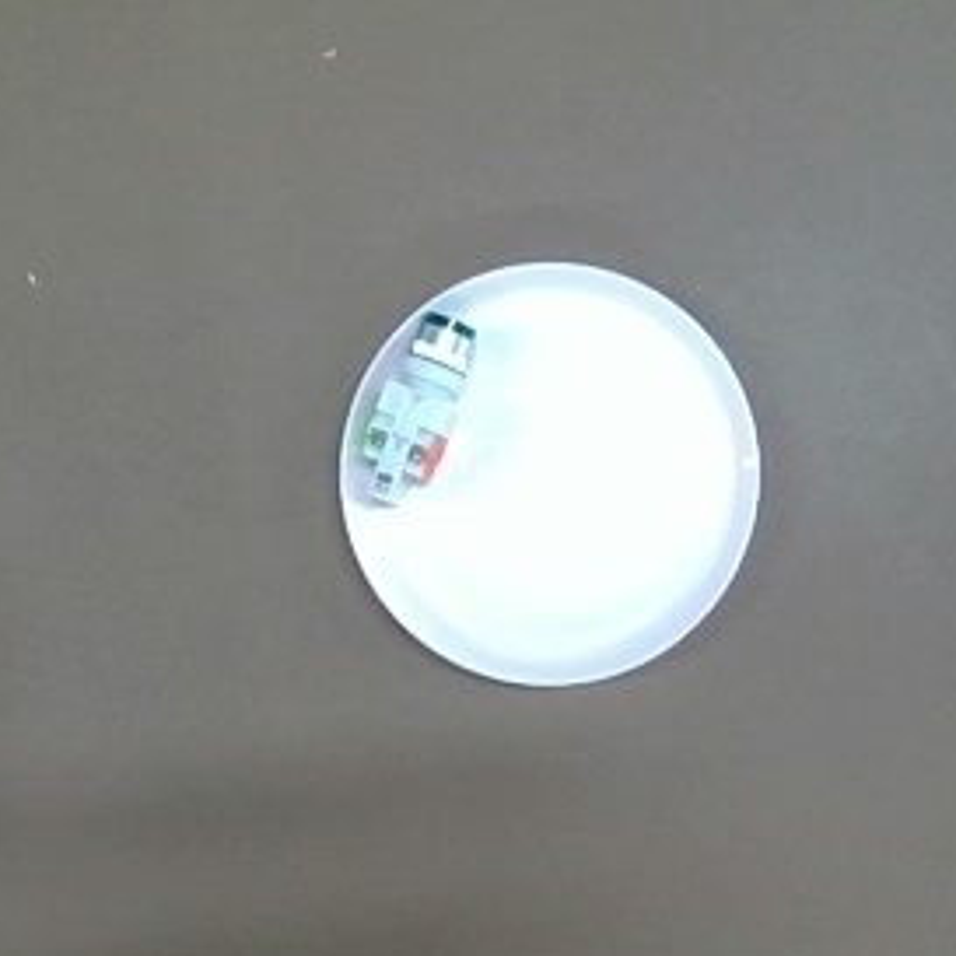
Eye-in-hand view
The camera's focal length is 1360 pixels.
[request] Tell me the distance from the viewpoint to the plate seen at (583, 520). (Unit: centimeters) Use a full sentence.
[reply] The camera is separated from the plate seen at (583, 520) by 61.1 cm.
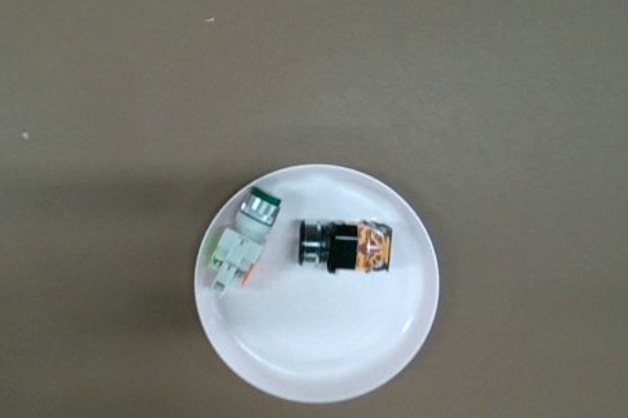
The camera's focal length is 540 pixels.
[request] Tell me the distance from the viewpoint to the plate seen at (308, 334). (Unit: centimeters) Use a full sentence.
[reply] The camera is separated from the plate seen at (308, 334) by 42.7 cm.
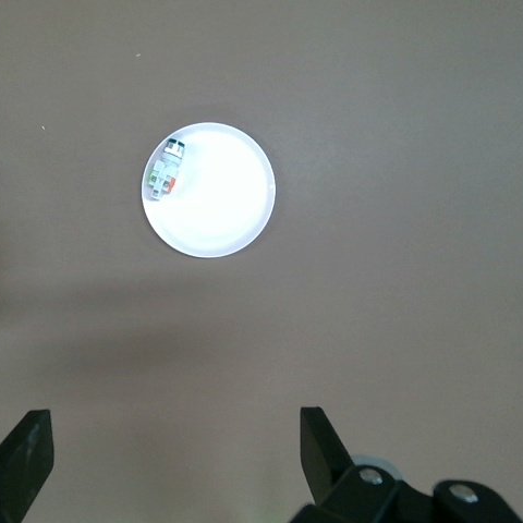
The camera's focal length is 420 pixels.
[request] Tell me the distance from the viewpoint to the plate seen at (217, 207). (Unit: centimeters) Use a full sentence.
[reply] The camera is separated from the plate seen at (217, 207) by 59.8 cm.
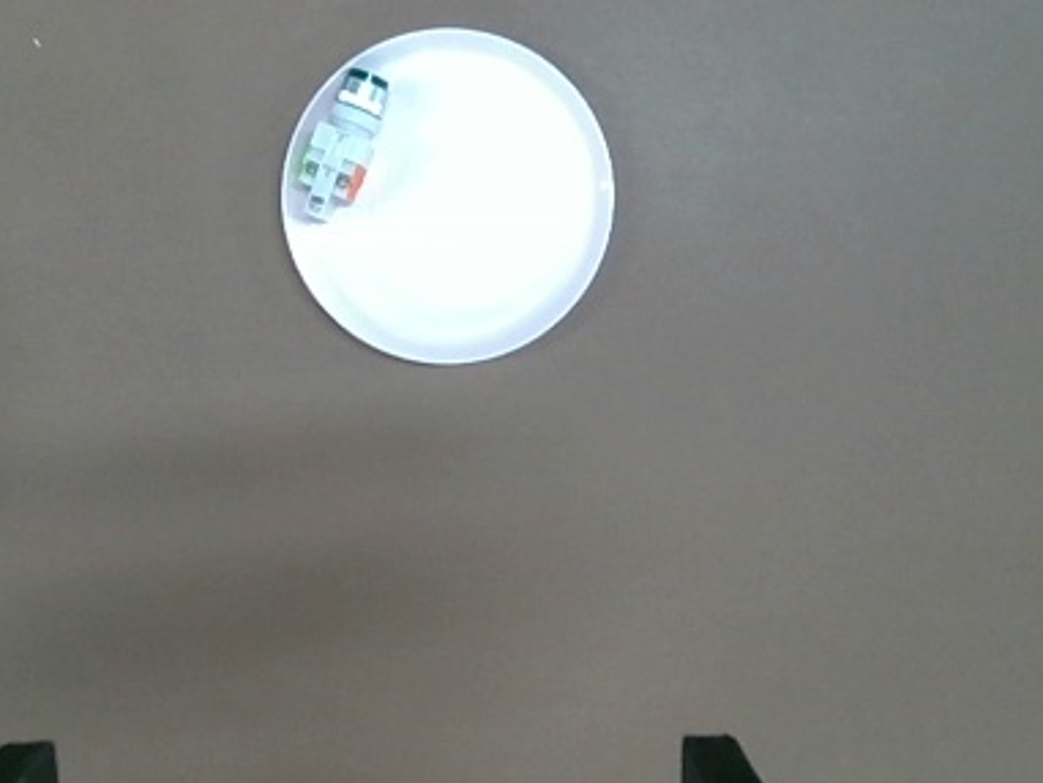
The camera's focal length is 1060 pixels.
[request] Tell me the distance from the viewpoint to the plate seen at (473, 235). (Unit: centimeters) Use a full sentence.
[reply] The camera is separated from the plate seen at (473, 235) by 60.2 cm.
